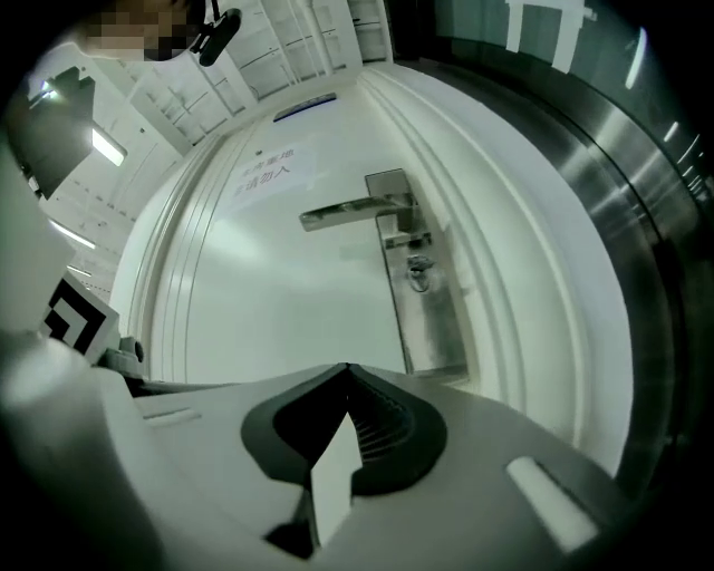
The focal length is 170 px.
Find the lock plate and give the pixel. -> (422, 300)
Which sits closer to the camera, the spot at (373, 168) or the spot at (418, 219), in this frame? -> The spot at (418, 219)
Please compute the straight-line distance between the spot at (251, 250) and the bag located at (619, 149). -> Bag not visible
